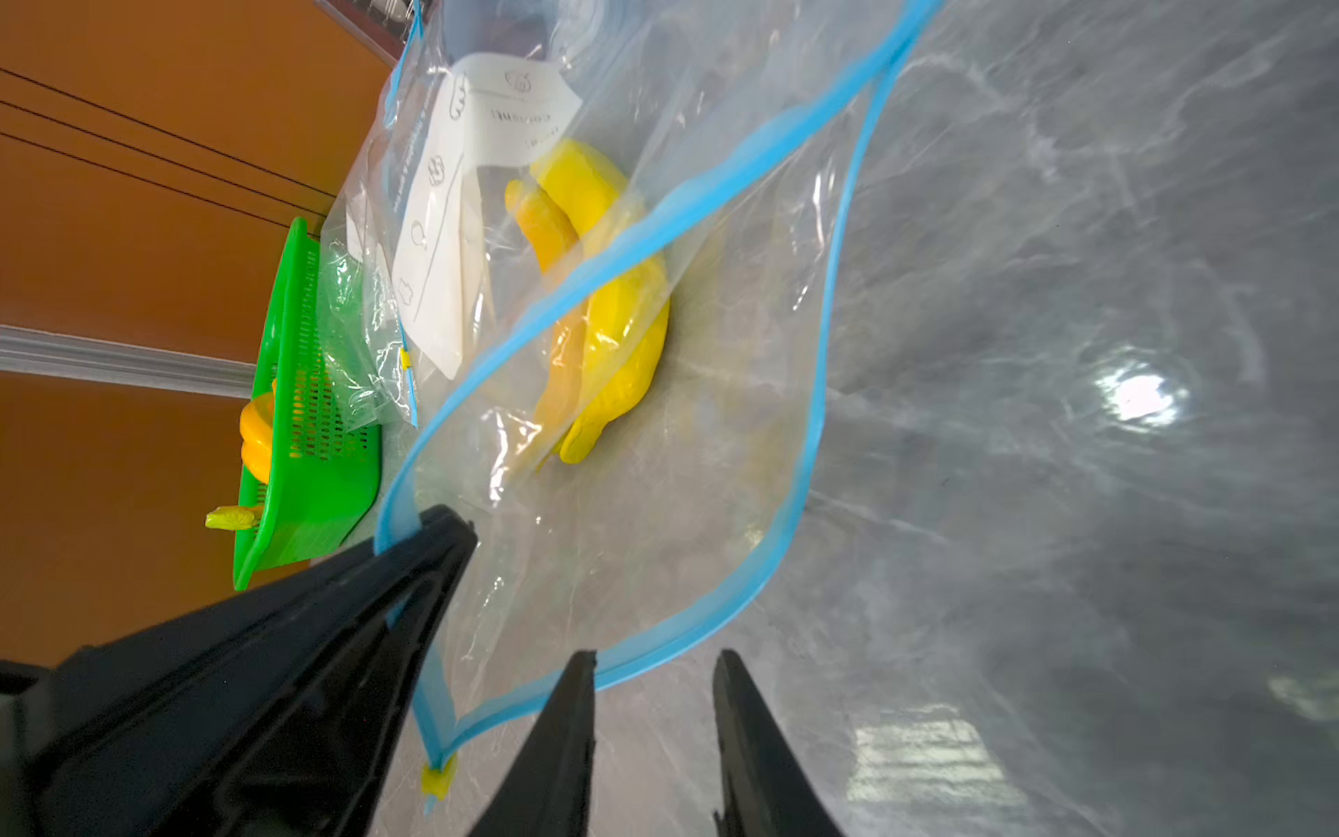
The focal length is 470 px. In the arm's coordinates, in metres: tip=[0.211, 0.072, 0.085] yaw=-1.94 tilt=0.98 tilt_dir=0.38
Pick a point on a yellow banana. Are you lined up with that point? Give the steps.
Yellow banana: pixel (583, 181)
Going straight down, the gripper lands at: (833, 617)
Gap right in the picture ≈ -0.086 m
Gap up in the picture ≈ 0.165 m
Picture right, in the arm's axes = (cos(yaw), sin(yaw)) = (cos(-1.94), sin(-1.94)) = (-0.361, -0.933)
Picture up, in the arm's axes = (-sin(yaw), cos(yaw)) = (0.933, -0.361)
Move = gap right · picture right + gap up · picture up = -0.086 · (-0.361, -0.933) + 0.165 · (0.933, -0.361) = (0.185, 0.021) m
Goal = tip + move = (0.211, 0.072) + (0.185, 0.021) = (0.396, 0.093) m
Distance to move = √(0.185² + 0.021²) = 0.186 m
Lined up (within 0.02 m)? 0.186 ≥ 0.02, so no
